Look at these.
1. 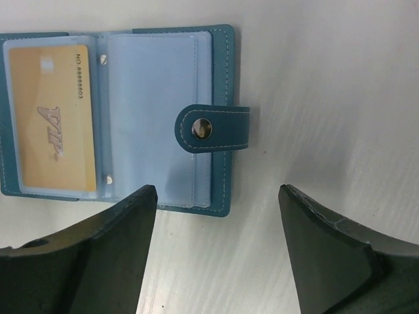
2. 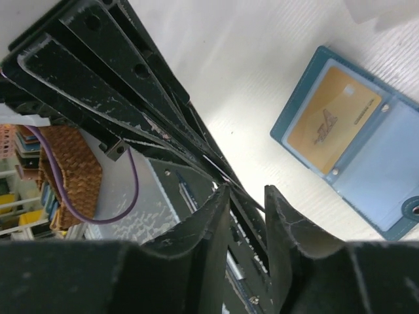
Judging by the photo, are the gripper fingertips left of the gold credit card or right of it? left
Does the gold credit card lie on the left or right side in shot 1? left
